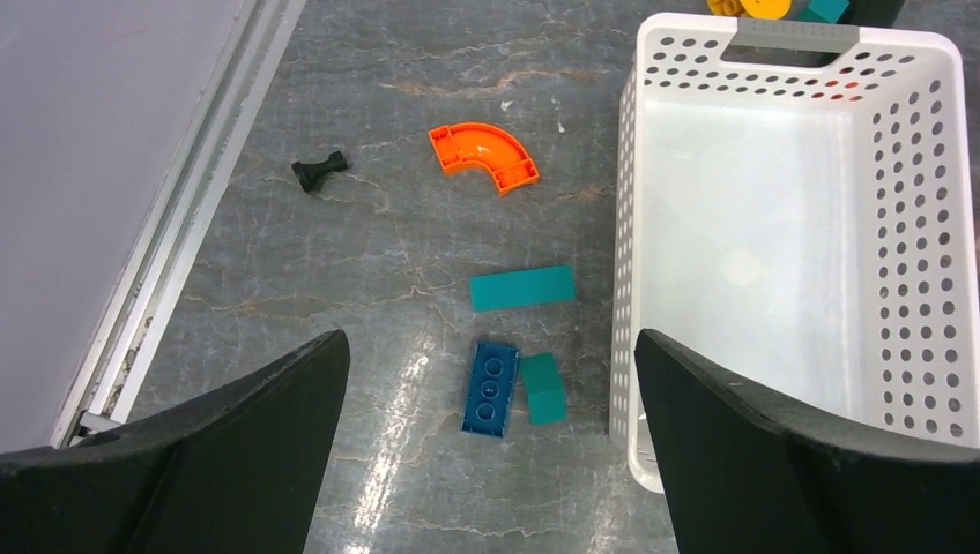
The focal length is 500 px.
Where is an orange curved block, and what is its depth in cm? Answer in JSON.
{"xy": [474, 144], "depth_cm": 38.0}
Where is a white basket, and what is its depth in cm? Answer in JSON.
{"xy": [794, 222], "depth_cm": 38.5}
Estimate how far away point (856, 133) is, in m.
0.391
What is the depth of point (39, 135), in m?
0.314
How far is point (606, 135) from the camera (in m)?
0.394
